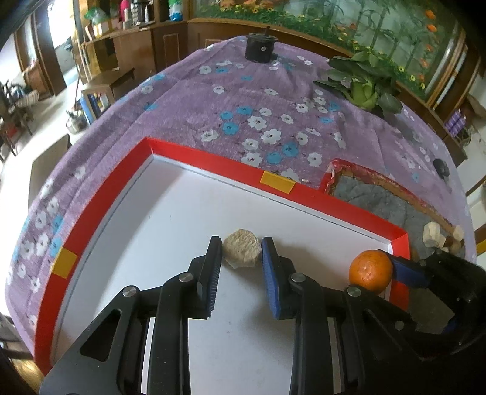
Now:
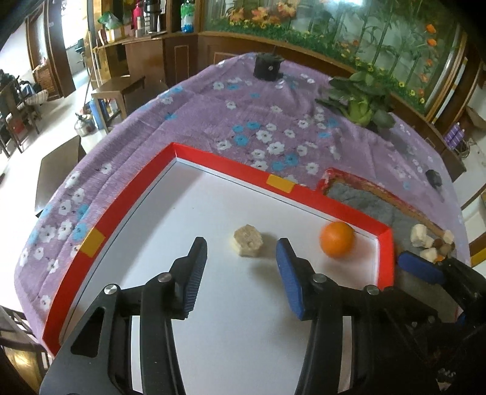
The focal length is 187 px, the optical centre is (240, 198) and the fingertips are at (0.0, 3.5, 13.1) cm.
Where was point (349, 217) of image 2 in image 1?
[359, 220]
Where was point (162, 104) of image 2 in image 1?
[141, 94]
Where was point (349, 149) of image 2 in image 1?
[353, 135]
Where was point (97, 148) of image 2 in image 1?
[72, 150]
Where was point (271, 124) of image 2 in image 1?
[265, 108]
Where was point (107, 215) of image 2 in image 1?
[78, 226]
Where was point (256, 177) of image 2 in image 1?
[247, 175]
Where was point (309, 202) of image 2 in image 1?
[312, 204]
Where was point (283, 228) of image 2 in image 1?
[283, 232]
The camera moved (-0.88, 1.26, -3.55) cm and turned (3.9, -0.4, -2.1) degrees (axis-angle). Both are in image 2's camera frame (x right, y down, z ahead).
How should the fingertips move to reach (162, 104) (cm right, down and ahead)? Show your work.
In image 1: (141, 94)
Lens distortion: too large to triangulate
Estimated depth ≈ 26.3 cm
Right of the camera ≈ -13.0 cm
Down from the camera ≈ -15.5 cm
From the fingertips = (right, down, depth) - fingertips = (-13.0, -15.5, 26.3) - (0.0, 3.5, 13.1) = (-13.0, -19.0, 13.2) cm
If I closed now, would that point be between the fingertips? no
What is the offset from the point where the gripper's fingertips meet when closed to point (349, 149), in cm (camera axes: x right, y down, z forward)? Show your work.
In image 1: (353, 135)
Lens distortion: too large to triangulate
Estimated depth ≈ 27.3 cm
Right of the camera ≈ 18.5 cm
Down from the camera ≈ -8.4 cm
From the fingertips = (right, down, depth) - fingertips = (18.5, -8.4, 27.3) - (0.0, 3.5, 13.1) = (18.5, -11.9, 14.2) cm
If I closed now, would that point be between the fingertips? no
